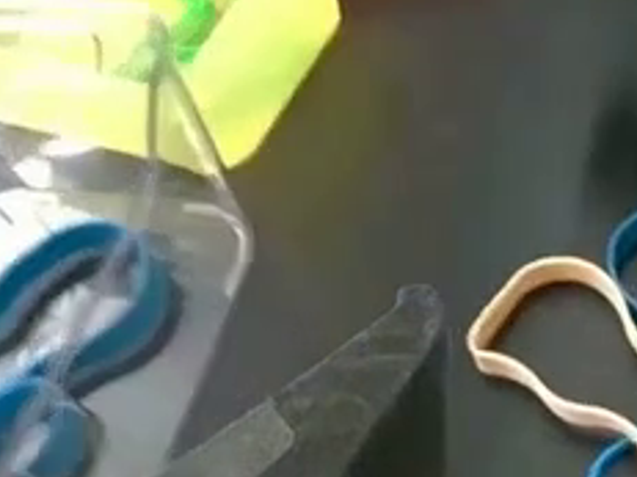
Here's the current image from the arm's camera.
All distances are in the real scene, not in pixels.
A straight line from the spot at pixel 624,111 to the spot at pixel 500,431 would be 144 mm long.
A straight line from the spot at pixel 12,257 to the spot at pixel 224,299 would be 104 mm long.
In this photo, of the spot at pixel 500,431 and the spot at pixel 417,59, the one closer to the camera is the spot at pixel 500,431.
